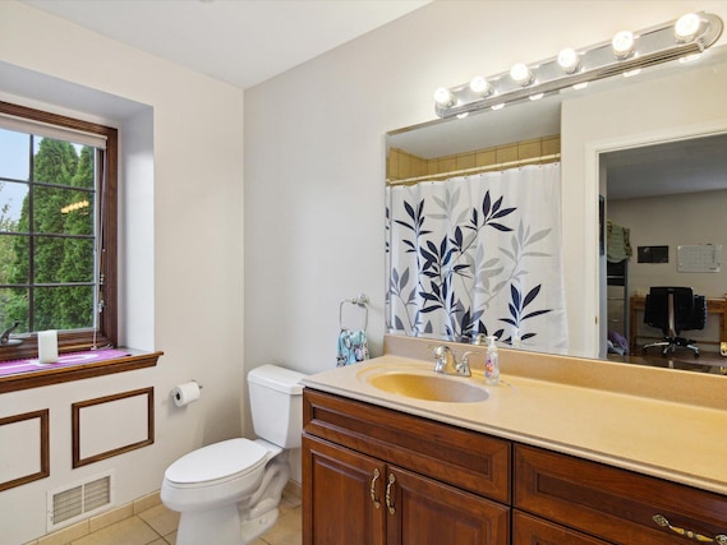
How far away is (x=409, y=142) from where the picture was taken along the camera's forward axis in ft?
6.12

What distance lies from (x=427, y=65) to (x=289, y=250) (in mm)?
1190

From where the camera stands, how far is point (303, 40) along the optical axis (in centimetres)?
204

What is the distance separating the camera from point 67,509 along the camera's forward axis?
1.89m

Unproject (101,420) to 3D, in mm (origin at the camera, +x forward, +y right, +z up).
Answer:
(1998, -1301, -736)

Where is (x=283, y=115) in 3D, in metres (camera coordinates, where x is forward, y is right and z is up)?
(2.37, -0.47, 0.92)

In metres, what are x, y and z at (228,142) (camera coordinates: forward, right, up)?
(2.53, -0.85, 0.81)

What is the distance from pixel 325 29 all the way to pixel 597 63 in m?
1.22

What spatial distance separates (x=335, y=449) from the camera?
1432 millimetres

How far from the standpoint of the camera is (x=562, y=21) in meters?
1.46

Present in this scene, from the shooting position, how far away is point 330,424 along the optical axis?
4.78ft

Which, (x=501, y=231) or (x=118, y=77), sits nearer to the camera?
(x=501, y=231)

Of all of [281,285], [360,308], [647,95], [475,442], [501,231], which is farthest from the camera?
[281,285]

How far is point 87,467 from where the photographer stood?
1.96m

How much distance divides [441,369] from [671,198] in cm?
95

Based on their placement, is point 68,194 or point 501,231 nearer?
point 501,231

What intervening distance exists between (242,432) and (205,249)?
1.21 meters

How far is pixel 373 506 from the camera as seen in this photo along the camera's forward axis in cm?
132

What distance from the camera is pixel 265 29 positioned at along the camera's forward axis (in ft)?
6.39

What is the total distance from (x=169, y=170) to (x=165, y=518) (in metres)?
1.84

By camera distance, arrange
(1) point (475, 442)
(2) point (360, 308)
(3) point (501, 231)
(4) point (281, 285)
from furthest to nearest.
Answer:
(4) point (281, 285) → (2) point (360, 308) → (3) point (501, 231) → (1) point (475, 442)

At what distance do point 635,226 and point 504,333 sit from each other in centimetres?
58

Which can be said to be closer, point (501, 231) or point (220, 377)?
point (501, 231)
